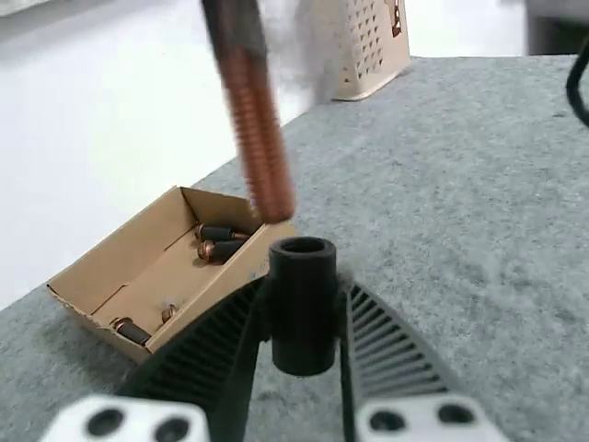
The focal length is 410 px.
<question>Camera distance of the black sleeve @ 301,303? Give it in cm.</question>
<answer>11.8</answer>
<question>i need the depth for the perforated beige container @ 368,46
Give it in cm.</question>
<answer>59.2</answer>
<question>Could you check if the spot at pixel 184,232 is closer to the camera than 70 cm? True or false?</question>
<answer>true</answer>
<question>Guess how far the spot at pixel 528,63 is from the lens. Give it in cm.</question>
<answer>55.3</answer>
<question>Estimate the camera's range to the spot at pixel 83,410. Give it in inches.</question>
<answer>2.8</answer>
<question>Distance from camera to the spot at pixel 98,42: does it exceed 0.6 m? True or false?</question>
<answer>false</answer>
